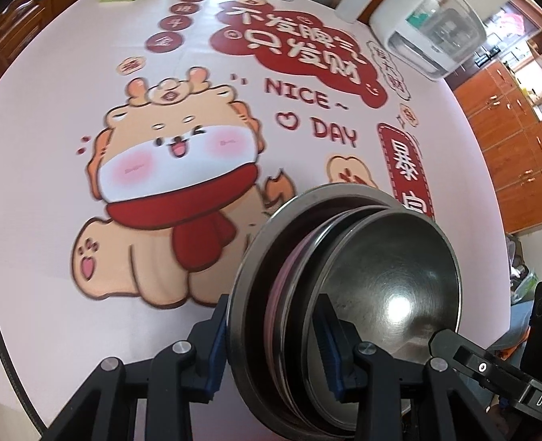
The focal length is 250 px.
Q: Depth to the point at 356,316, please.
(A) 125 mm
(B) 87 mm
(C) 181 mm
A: A
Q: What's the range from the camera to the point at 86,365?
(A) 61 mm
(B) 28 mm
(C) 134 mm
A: C
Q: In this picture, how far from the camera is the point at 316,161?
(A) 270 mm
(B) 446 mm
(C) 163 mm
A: A
